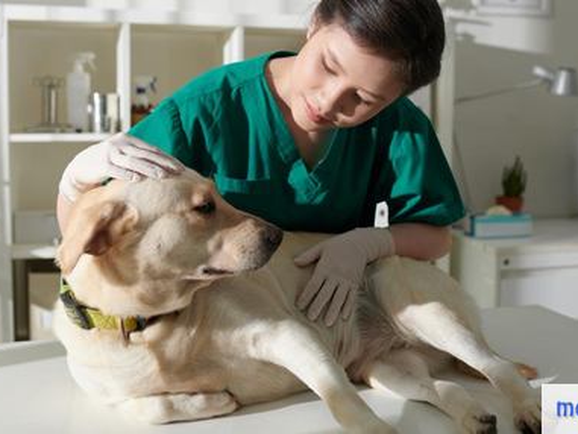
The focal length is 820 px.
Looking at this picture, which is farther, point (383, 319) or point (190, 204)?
point (383, 319)

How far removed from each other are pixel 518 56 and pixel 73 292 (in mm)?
2941

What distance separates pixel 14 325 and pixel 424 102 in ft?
5.38

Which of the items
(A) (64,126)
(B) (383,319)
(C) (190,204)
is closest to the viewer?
(C) (190,204)

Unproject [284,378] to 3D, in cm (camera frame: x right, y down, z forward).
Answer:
(-1, 21, 105)

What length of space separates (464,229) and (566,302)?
1.49 ft

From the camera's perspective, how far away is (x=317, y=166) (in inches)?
48.7

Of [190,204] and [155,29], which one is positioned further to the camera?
[155,29]

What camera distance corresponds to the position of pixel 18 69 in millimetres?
2939

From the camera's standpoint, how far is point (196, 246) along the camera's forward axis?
930 millimetres

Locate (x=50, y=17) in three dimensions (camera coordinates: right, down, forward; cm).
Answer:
(-76, -64, 264)

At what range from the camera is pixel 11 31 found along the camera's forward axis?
9.53ft

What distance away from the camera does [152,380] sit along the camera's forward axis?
96 centimetres

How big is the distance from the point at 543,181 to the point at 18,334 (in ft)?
7.45

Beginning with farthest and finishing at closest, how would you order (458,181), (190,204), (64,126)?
(458,181) → (64,126) → (190,204)

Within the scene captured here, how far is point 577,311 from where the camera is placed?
2953 mm

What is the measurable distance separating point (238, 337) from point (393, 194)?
1.40ft

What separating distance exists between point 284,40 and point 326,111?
203 cm

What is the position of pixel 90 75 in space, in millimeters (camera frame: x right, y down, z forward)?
(-708, -506, 2942)

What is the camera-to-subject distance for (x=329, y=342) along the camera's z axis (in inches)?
44.9

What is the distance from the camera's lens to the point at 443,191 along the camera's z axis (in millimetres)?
1307

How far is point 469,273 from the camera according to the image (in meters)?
3.01
